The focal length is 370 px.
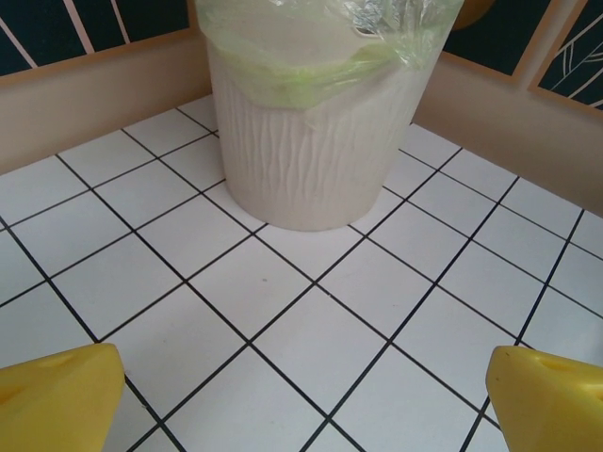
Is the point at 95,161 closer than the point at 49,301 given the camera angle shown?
No

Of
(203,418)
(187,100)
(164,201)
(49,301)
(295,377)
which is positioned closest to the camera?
(203,418)

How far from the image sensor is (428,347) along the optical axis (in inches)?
14.80

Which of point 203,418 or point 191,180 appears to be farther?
point 191,180

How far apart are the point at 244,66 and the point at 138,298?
25.0cm

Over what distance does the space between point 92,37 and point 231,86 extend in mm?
289

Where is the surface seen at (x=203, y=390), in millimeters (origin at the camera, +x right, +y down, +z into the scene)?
(-85, 143, 327)

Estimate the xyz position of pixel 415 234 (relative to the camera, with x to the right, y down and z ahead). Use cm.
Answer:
(14.9, 0.8, 48.2)

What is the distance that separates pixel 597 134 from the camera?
55.3 cm

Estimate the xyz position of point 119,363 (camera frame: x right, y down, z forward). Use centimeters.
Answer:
(-4.6, 3.4, 9.4)

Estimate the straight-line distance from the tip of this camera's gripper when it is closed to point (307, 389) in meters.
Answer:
0.267

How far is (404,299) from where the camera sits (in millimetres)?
412

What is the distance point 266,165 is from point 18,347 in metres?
0.288

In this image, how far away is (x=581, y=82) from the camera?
535mm

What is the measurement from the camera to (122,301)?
37.8 centimetres

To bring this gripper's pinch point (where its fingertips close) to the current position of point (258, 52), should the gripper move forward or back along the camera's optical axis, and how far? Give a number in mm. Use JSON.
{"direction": "forward", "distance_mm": 193}

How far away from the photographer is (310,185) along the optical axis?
0.401 m

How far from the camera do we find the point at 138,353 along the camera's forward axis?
34.4 cm

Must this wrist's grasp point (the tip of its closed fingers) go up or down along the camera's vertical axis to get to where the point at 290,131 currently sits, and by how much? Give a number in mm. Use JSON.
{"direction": "up", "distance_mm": 125}

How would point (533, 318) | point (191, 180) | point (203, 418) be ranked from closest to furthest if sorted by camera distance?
point (203, 418)
point (533, 318)
point (191, 180)

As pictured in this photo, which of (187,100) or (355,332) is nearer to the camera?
(355,332)

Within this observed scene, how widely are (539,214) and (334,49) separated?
430 millimetres

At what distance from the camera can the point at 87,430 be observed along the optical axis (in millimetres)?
80

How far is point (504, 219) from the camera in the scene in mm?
518

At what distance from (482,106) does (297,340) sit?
52.8 cm

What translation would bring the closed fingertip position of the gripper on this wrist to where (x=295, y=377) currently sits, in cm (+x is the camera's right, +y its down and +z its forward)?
(-0.5, 10.4, 25.0)

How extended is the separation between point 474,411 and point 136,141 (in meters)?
0.549
